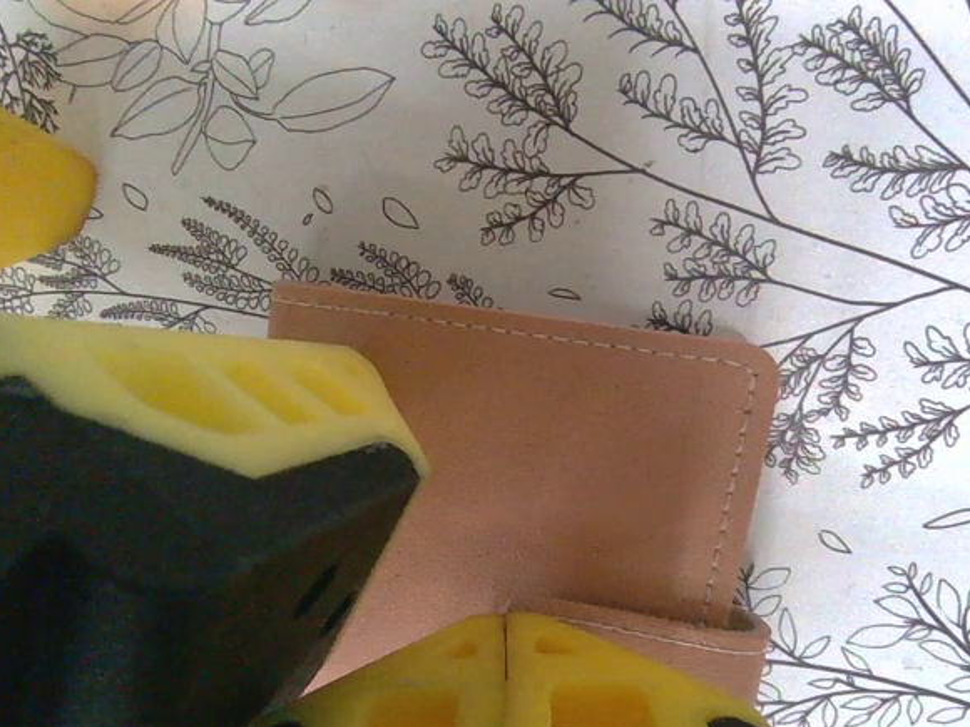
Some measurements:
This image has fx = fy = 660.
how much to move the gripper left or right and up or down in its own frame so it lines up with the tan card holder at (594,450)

right 1.3 centimeters, up 2.5 centimeters

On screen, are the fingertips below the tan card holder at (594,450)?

yep

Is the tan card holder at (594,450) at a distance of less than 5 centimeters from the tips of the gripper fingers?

yep

